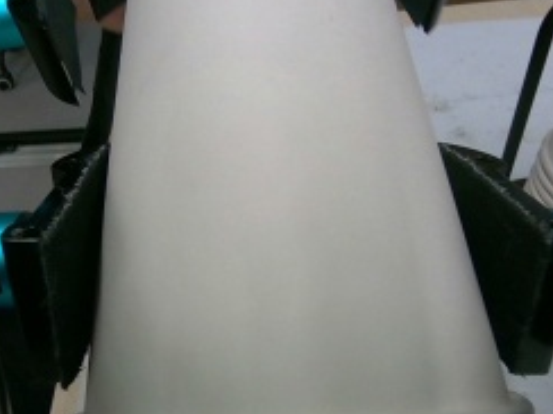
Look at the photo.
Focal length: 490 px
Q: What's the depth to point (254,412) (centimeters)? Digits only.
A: 6.1
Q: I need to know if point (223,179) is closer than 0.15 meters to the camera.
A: Yes
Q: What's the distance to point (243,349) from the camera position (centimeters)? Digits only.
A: 6.4
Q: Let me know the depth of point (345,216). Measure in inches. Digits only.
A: 2.8
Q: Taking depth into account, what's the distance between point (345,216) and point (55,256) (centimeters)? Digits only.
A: 4.4
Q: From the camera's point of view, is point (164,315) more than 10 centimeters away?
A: No
